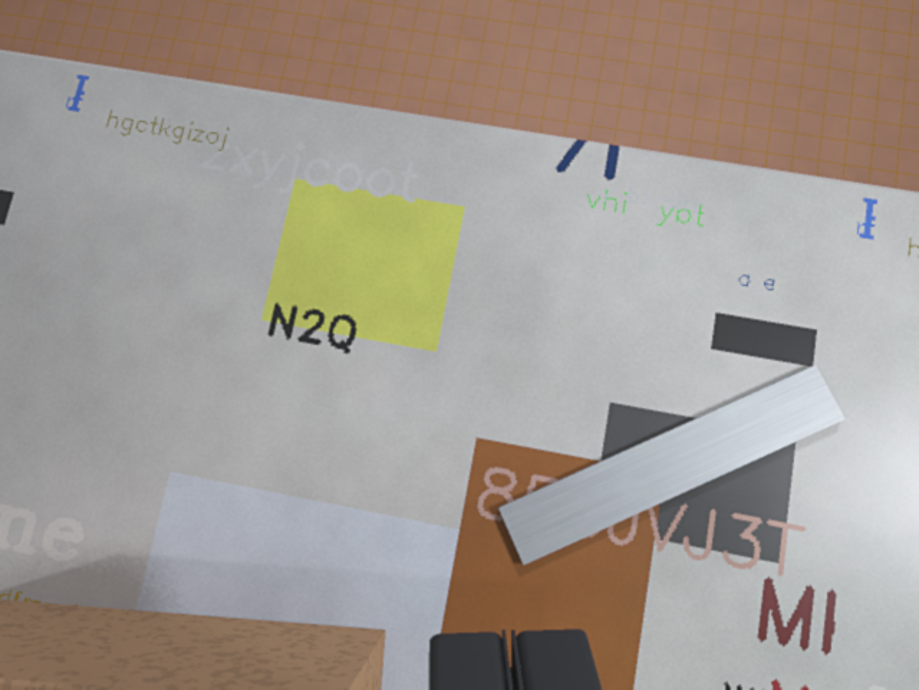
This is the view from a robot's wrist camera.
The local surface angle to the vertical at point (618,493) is 90°.
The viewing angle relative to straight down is 10°.
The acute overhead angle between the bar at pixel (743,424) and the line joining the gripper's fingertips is 22°.
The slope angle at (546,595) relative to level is 0°.
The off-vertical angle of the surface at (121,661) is 0°.
